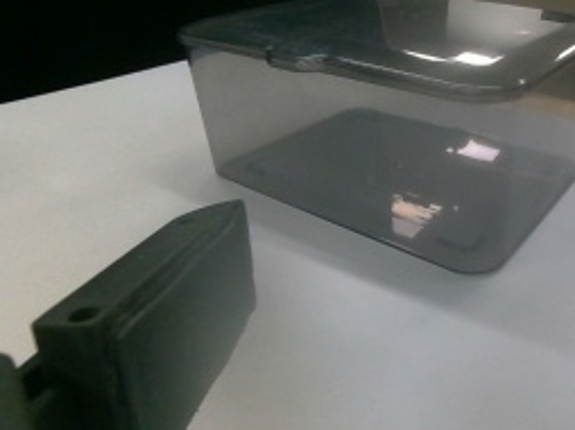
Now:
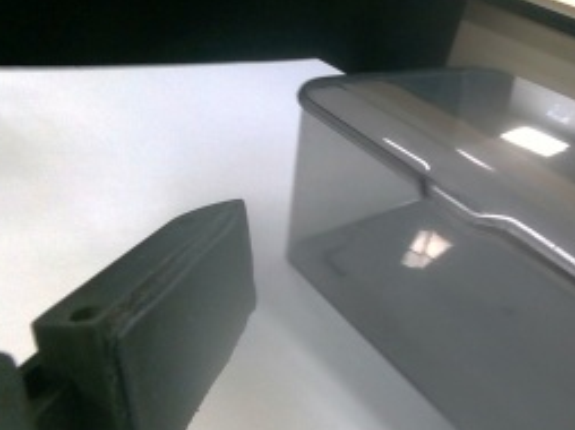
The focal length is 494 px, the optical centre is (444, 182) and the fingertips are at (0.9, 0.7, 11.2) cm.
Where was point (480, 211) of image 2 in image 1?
[303, 57]
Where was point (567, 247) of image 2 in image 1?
[363, 59]
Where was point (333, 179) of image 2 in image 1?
[241, 105]
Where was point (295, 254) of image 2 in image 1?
[223, 169]
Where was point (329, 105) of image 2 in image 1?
[201, 34]
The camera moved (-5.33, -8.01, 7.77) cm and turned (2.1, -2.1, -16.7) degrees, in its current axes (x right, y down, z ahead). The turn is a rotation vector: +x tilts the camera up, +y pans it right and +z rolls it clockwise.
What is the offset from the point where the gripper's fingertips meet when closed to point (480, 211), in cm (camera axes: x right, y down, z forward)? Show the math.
Match in image 1: (303, 57)
Lens distortion: small
With the camera's turn undone = (303, 57) rotated by (-2.1, 2.1, 16.7) degrees = (362, 45)
Parallax in y = 45 − 211 = -166 px
Pixels from centre = 45 − 182 = -137 px
Depth = (focal length × move down − pixels from centre × move ahead) / parallax = (494 × (-8.01) − (-137) × 7.77) / (-166) = (-3956.94 − (-1064.49)) / (-166) = -2892.45 / (-166) = 17.4 cm
Right of the camera = (x − centre x) × depth / focal length = (480 − 444) × 17.4 / 494 = 1.3 cm
Down from the camera = (y − centre y) × depth / focal length = (211 − 182) × 17.4 / 494 = 1.0 cm
From the fingertips = (right, down, depth) − fingertips = (1.3, 1.0, 17.4) − (0.9, 0.7, 11.2) = (0.4, 0.3, 6.2) cm
Between the fingers? no
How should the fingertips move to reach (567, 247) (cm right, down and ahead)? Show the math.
Match in image 1: (363, 59)
Lens distortion: small
With the camera's turn undone = (363, 59) rotated by (-2.1, 2.1, 16.7) degrees = (417, 63)
Parallax in y = 63 − 247 = -184 px
Pixels from centre = 63 − 182 = -119 px
Depth = (focal length × move down − pixels from centre × move ahead) / parallax = (494 × (-8.01) − (-119) × 7.77) / (-184) = (-3956.94 − (-924.63)) / (-184) = -3032.31 / (-184) = 16.5 cm
Right of the camera = (x − centre x) × depth / focal length = (567 − 444) × 16.5 / 494 = 4.1 cm
Down from the camera = (y − centre y) × depth / focal length = (247 − 182) × 16.5 / 494 = 2.2 cm
From the fingertips = (right, down, depth) − fingertips = (4.1, 2.2, 16.5) − (0.9, 0.7, 11.2) = (3.2, 1.5, 5.3) cm
Between the fingers? no
